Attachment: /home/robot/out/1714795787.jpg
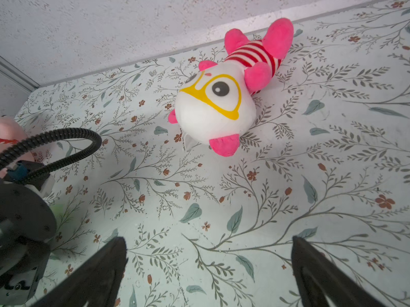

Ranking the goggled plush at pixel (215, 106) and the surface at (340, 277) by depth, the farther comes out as the goggled plush at pixel (215, 106).
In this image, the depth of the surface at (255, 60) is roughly 9.1 in.
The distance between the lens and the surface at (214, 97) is 8.1 in.
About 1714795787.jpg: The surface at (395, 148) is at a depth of 7.5 in.
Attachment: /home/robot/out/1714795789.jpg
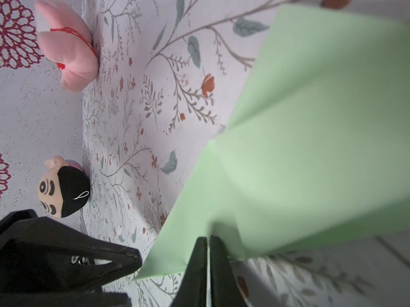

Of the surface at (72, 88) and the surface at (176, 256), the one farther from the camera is the surface at (72, 88).
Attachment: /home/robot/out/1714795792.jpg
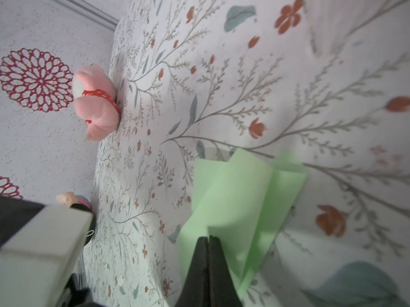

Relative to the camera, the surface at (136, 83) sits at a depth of 12.1 in.
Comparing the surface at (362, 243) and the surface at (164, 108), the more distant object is the surface at (164, 108).
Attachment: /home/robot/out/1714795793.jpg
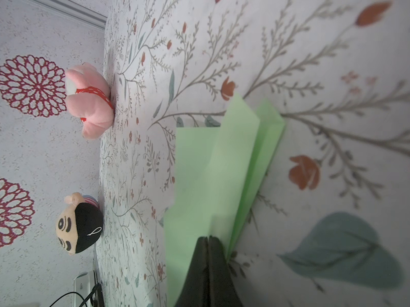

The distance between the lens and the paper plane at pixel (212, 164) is 3.9 in.
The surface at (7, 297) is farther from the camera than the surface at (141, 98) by 12.9 in.
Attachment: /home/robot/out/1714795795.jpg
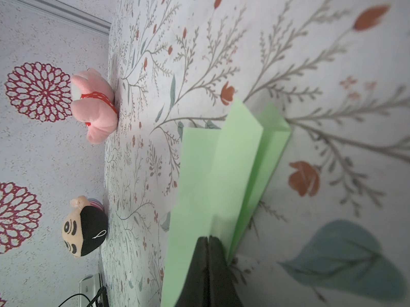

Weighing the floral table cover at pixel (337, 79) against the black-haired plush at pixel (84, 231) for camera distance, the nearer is the floral table cover.
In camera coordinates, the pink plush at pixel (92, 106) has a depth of 13.1 in.
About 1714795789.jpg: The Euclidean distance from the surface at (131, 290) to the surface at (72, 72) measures 13.0 in.
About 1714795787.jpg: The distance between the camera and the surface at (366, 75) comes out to 9.4 in.
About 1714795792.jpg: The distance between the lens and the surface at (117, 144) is 14.7 in.
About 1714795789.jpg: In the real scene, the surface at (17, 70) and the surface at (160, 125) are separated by 23.8 in, point to point.
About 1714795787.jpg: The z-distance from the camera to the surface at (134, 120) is 14.3 in.
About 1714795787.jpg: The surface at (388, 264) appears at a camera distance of 6.2 in.
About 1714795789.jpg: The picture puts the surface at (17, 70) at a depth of 18.7 in.
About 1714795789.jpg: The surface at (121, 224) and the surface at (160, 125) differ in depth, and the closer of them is the surface at (160, 125).
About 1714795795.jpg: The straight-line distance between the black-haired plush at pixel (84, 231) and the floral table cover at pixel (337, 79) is 21.7 in.
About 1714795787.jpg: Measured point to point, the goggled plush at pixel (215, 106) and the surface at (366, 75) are 9.0 in apart.
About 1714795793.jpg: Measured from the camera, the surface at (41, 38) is 20.7 in away.
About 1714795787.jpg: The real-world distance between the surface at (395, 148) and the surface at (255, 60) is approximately 7.6 in.
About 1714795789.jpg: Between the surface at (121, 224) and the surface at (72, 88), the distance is 9.6 in.
